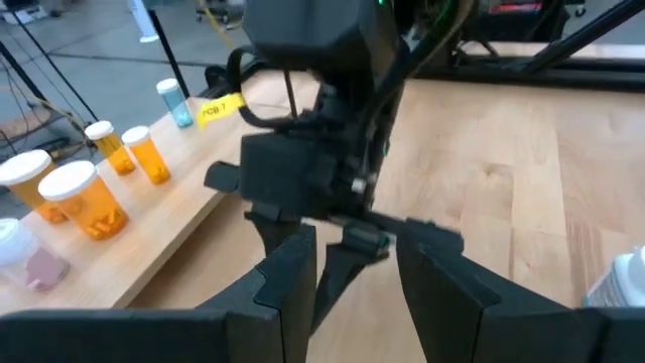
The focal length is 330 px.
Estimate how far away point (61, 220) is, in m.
0.335
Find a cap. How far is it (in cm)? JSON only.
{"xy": [75, 175], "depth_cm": 27.7}
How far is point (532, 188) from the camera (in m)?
0.350
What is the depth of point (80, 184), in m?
0.273
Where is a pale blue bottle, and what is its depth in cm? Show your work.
Location: (168, 90)
Endpoints: (164, 79), (185, 126)
Apparent size = √((185 - 164)² + (126 - 79)²) = 51 px
Real size ≈ 6.6 cm
Distance = focal length · real size / apparent size = 330 · 6.6 / 51 = 42.7 cm
